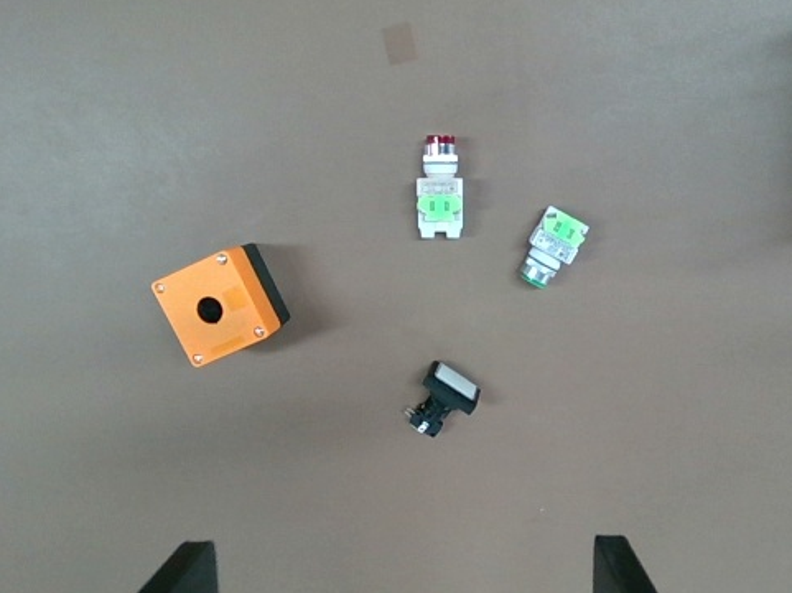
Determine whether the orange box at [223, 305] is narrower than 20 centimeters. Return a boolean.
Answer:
True
